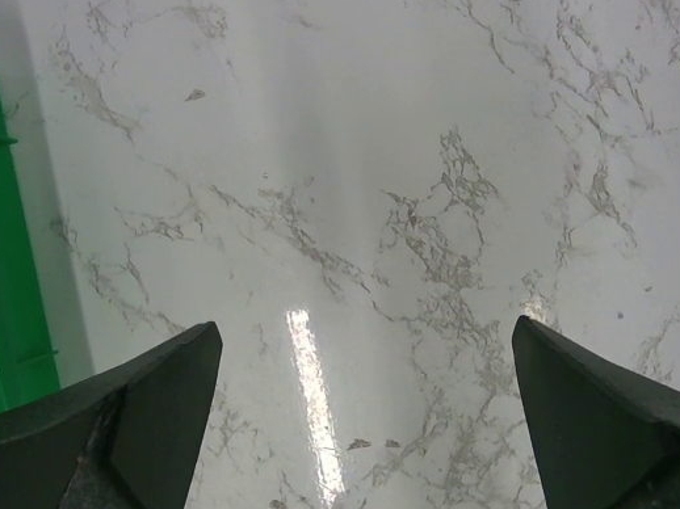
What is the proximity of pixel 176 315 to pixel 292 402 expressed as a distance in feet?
0.28

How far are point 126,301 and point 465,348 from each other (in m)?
0.20

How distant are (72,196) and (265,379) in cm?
15.9

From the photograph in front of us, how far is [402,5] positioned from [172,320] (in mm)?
229

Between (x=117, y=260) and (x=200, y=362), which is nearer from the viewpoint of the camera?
(x=200, y=362)

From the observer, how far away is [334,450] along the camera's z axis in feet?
1.01

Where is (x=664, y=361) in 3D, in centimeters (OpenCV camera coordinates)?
(19.3, 6.4, 29.2)

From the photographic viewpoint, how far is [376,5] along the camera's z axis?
0.30 metres

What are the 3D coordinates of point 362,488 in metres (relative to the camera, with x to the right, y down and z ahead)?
(0.014, 0.142, 0.307)

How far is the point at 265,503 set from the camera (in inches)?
12.26

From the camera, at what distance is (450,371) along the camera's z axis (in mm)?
301

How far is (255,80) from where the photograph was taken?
30.6cm

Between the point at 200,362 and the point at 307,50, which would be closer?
the point at 200,362

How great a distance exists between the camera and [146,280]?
1.028 feet

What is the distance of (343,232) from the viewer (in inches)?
11.97

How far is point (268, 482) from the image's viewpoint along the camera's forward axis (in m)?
0.31

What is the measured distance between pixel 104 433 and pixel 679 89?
33.4 centimetres

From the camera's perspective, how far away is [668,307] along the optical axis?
29.1 cm

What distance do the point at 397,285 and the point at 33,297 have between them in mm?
212

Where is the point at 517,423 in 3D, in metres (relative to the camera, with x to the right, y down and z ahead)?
(0.107, 0.101, 0.299)

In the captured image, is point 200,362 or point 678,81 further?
point 678,81
